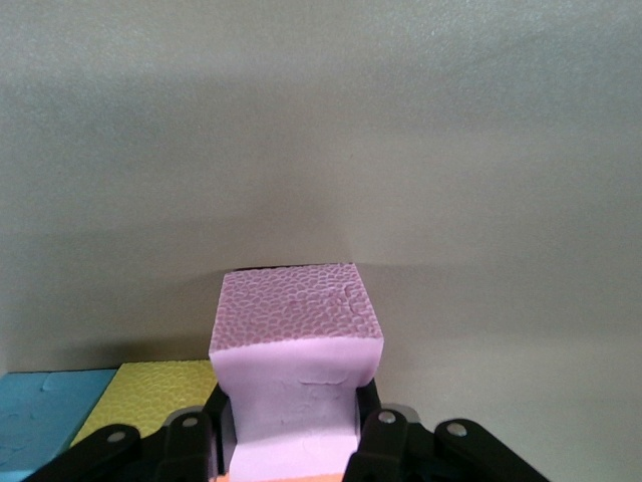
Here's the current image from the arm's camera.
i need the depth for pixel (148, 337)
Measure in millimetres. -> 197 millimetres.
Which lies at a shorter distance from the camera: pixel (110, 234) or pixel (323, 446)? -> Pixel (323, 446).
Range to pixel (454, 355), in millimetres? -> 205 millimetres.
